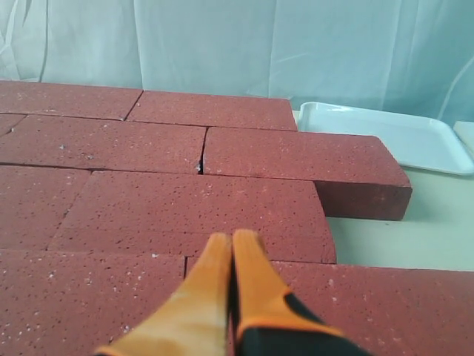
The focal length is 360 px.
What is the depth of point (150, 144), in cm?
44.7
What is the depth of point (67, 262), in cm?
28.1
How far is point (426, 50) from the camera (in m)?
0.665
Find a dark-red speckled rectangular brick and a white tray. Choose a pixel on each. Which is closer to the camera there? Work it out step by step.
Dark-red speckled rectangular brick: pixel (134, 213), depth ≈ 33.5 cm
White tray: pixel (420, 142), depth ≈ 61.2 cm
Depths: 33.5 < 61.2
Answer: dark-red speckled rectangular brick
